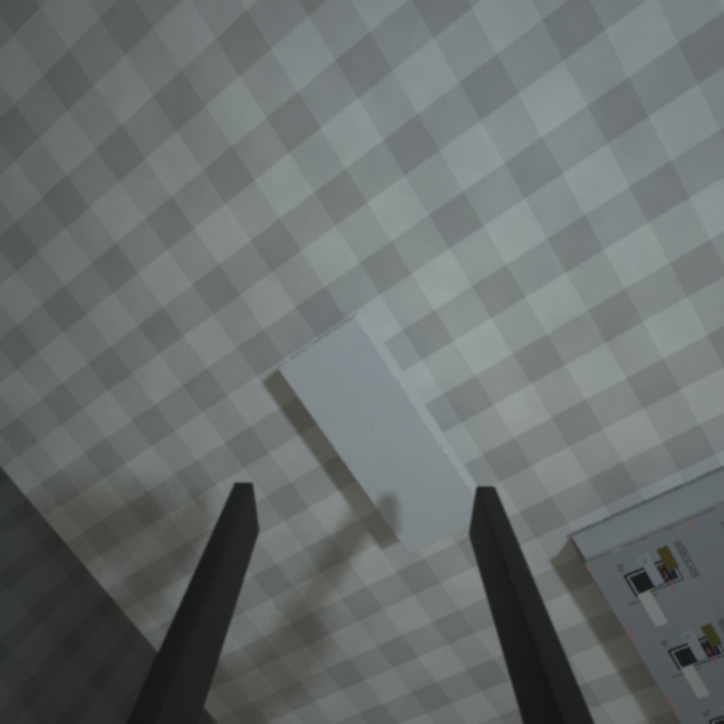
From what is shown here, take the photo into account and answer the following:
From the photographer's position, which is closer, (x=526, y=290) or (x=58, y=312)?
(x=526, y=290)

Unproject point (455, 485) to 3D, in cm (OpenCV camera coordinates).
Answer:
(4.6, 6.1, 19.5)

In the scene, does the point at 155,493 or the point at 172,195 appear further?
the point at 155,493

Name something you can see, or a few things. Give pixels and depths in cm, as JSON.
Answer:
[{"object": "block", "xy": [383, 432], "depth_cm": 19.3}]

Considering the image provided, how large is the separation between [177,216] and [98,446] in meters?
0.150

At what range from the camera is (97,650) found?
0.341 metres

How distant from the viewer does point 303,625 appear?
0.854 feet

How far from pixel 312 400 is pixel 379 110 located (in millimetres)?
143

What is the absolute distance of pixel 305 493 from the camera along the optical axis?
9.39 inches

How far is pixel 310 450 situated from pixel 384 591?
0.103 meters

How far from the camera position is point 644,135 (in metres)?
0.180

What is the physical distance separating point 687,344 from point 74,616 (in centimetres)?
49.0

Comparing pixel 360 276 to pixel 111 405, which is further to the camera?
pixel 111 405

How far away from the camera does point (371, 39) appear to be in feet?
0.600

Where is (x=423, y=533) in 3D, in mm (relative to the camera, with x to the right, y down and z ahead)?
(32, 88, 203)

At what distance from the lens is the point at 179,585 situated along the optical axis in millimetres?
263

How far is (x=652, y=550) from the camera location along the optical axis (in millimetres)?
199

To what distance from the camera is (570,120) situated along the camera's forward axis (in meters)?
0.182
